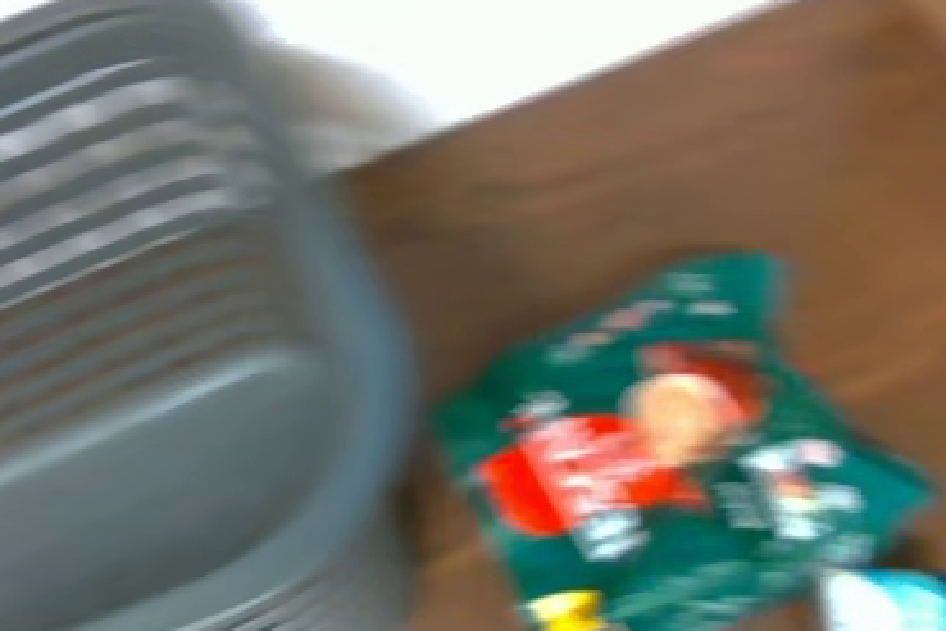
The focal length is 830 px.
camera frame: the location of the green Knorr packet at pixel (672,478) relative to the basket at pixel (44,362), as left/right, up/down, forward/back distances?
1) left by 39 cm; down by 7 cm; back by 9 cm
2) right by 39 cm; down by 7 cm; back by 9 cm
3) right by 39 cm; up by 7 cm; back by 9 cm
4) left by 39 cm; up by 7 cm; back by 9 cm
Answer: 2
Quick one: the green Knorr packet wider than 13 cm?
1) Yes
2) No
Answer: 1
